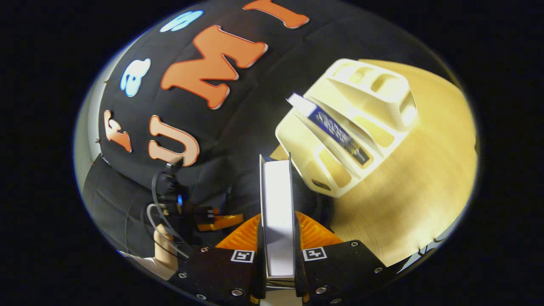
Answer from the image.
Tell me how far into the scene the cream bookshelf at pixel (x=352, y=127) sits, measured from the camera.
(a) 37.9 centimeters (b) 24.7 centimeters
a
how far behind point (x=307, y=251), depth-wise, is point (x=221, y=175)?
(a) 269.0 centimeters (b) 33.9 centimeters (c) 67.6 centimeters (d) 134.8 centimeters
c
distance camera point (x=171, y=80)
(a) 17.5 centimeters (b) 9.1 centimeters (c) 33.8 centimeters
c
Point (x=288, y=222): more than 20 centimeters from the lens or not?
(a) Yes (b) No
b
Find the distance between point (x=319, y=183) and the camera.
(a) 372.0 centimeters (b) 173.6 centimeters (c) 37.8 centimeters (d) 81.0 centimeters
c
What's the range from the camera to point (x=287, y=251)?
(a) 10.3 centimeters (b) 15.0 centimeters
a
